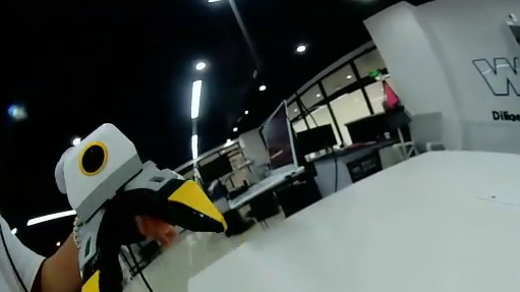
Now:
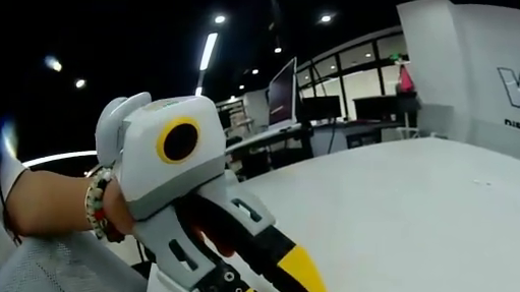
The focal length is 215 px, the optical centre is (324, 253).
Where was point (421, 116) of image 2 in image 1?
[413, 128]
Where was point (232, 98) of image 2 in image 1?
[228, 141]
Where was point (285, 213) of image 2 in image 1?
[305, 265]
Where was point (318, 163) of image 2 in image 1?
[326, 204]
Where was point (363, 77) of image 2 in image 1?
[350, 100]
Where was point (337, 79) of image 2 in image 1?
[325, 107]
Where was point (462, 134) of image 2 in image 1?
[456, 137]
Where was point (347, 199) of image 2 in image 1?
[362, 243]
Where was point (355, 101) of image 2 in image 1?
[347, 125]
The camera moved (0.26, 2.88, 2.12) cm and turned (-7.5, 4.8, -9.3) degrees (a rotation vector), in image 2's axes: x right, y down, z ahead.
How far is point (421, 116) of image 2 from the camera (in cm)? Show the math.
In image 1: (413, 128)
Lens distortion: too large to triangulate
Depth ≈ 177.6 cm
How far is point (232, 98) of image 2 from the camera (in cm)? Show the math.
In image 1: (228, 141)
Lens distortion: too large to triangulate
Depth ≈ 346.7 cm
